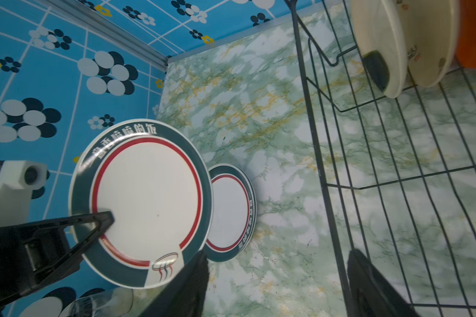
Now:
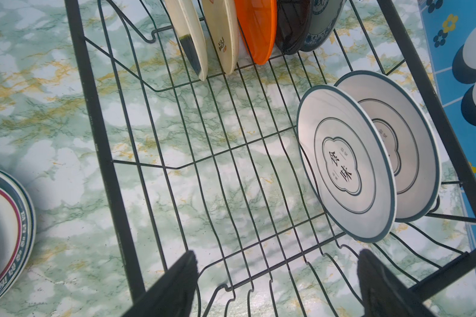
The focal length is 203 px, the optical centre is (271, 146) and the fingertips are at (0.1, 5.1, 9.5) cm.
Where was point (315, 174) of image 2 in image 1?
out of view
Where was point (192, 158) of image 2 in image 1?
[375, 179]
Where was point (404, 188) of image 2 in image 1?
out of view
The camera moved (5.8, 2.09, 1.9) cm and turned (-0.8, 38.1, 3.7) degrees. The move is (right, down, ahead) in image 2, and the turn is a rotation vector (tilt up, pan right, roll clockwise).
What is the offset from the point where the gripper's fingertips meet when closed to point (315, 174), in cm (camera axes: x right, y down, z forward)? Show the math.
Match in image 1: out of view, so can't triangulate
Depth by eye ~ 29.2 cm
Right of the camera ~ 6.2 cm
Down from the camera ~ 3.7 cm
From the fingertips = (right, down, depth) - fingertips = (6.2, 3.7, 29.2) - (0.1, 5.1, 9.5) = (6.1, -1.4, 19.7) cm
Between the fingers? no
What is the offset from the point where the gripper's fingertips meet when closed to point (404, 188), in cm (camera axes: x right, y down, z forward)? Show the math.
Match in image 1: out of view, so can't triangulate
Depth by eye ~ 21.4 cm
Right of the camera ~ 14.0 cm
Down from the camera ~ 4.1 cm
From the fingertips = (right, down, depth) - fingertips = (14.0, 4.1, 21.4) - (0.1, 5.1, 9.5) = (13.9, -1.0, 11.9) cm
Between the fingers? no
